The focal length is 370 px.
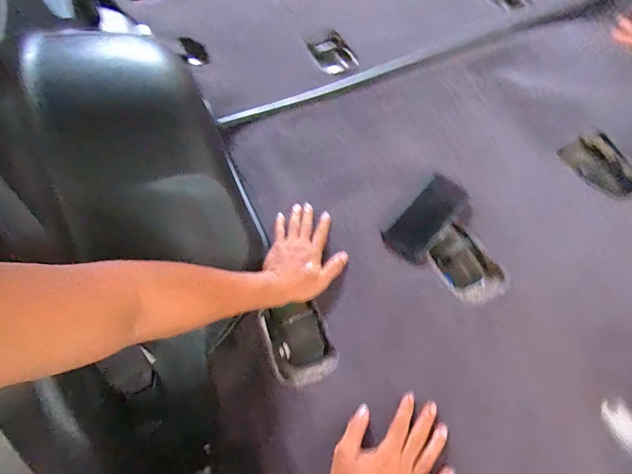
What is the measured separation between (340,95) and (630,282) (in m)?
0.586

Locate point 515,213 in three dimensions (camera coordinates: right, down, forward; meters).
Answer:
(0.344, -0.041, 0.633)

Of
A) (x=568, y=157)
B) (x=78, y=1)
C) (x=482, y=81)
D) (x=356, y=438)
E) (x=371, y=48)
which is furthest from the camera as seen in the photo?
(x=371, y=48)

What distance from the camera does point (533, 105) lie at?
762 mm

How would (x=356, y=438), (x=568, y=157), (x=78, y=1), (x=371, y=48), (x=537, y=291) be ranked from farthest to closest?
(x=371, y=48) > (x=78, y=1) > (x=568, y=157) > (x=537, y=291) > (x=356, y=438)

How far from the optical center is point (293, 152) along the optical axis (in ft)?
2.270

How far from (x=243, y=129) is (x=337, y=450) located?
57.3cm

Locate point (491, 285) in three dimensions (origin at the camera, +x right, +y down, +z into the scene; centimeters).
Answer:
(27.6, 7.6, 57.8)

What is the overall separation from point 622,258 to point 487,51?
49.8 cm

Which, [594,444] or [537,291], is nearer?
[594,444]

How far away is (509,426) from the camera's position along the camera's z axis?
1.598 feet

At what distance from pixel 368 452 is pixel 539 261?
39.7cm

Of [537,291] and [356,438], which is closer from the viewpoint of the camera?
[356,438]

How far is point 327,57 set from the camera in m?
0.854

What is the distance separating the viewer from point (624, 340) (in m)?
0.522

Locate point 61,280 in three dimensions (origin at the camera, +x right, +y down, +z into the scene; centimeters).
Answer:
(-19.2, 3.2, 27.7)

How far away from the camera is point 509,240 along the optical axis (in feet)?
2.002

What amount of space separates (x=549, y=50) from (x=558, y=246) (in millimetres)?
475

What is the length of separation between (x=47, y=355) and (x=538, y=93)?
91.5 cm

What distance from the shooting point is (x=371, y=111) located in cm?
74.2

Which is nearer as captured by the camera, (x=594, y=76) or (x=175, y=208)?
(x=175, y=208)

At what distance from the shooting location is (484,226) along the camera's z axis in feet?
2.043

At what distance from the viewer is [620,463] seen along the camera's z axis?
45.8cm
